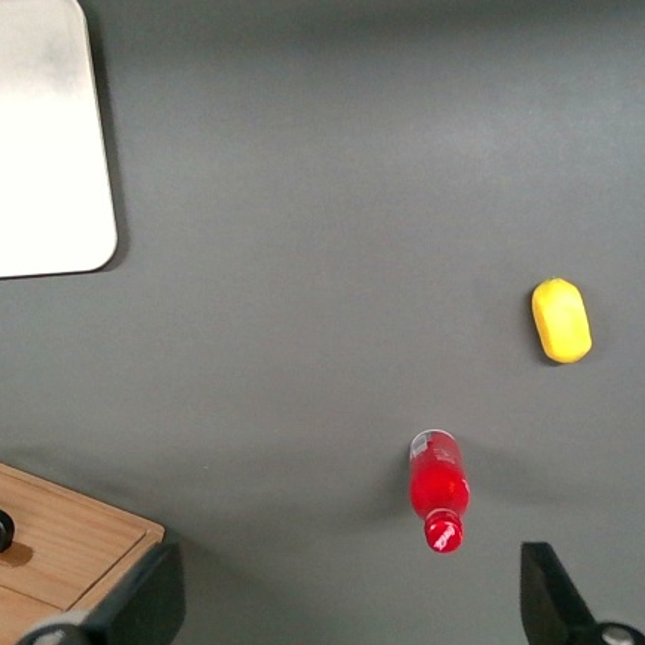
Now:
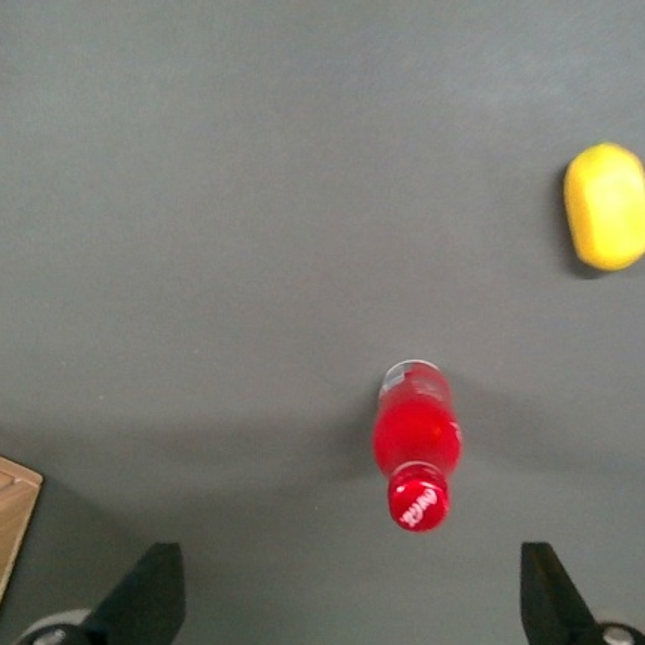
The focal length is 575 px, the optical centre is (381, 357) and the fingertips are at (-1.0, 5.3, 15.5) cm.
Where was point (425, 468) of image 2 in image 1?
[446, 514]
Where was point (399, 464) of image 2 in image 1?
[429, 511]
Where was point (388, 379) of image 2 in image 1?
[415, 445]
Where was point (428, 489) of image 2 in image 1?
[449, 526]
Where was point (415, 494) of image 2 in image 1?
[441, 529]
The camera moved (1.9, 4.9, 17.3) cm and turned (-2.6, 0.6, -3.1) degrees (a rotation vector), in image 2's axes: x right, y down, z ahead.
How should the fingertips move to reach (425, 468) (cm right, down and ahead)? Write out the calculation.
Same point in image 1: (446, 514)
Lens distortion: small
Without the rotation = (446, 514) rotated by (2.6, -0.6, 3.1) degrees = (431, 489)
Shift in y = 489 - 468 = 21 px
Pixels from centre = 489 - 357 = 132 px
Depth = (focal length * move down - pixels from centre * move ahead) / shift = (575 * 4.9 - 132 * 17.3) / 21 = (2817.5 - 2283.6) / 21 = 533.9 / 21 = 25.4 cm
Right of the camera = (x - centre x) * depth / focal length = (425 - 381) * 25.4 / 575 = 1.9 cm
Down from the camera = (y - centre y) * depth / focal length = (468 - 357) * 25.4 / 575 = 4.9 cm
From the fingertips = (right, down, depth) - fingertips = (1.9, 4.9, 25.4) - (-1.0, 5.3, 15.5) = (2.9, -0.4, 9.9) cm
Between the fingers? no
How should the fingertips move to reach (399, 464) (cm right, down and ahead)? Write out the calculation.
Same point in image 1: (429, 511)
Lens distortion: small, but there's too little parallax to triangulate reliably
Depth ≈ 28.7 cm
Right of the camera = (x - centre x) * depth / focal length = (399 - 381) * 28.7 / 575 = 0.9 cm
Down from the camera = (y - centre y) * depth / focal length = (464 - 357) * 28.7 / 575 = 5.3 cm
From the fingertips = (right, down, depth) - fingertips = (0.9, 5.3, 28.7) - (-1.0, 5.3, 15.5) = (1.9, 0.0, 13.2) cm
Between the fingers? no
